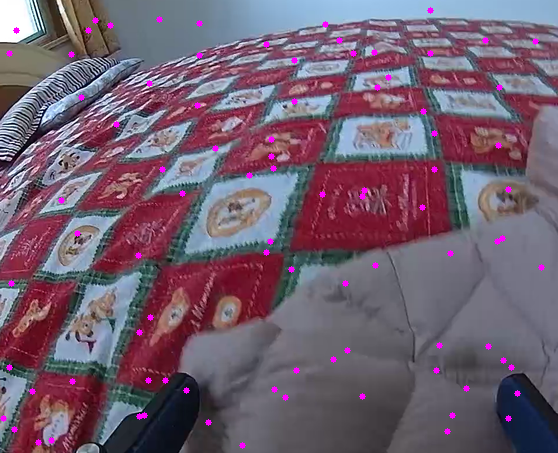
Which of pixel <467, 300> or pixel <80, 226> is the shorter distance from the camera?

Pixel <467, 300>

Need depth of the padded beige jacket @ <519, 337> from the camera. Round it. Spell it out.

Five inches

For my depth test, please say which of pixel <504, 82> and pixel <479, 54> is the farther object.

Pixel <479, 54>

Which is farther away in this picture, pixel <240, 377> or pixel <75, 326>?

Pixel <75, 326>

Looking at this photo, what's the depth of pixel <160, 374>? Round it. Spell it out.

Seven inches

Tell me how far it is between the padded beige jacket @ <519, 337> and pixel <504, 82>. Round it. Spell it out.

Seventeen inches

